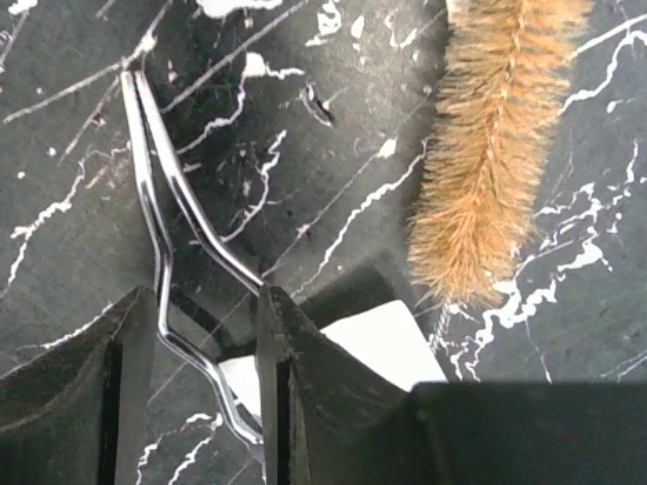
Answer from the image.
How much distance separates the camera from pixel (369, 372)? Answer: 92 millimeters
How much distance separates the camera from pixel (606, 127)? Answer: 159 millimeters
How much distance separates the camera from pixel (264, 201)? Answer: 159 millimeters
How much distance separates the camera from pixel (210, 418)? Answer: 186 millimeters
How much distance separates the camera from pixel (145, 455)? Answer: 190 millimeters
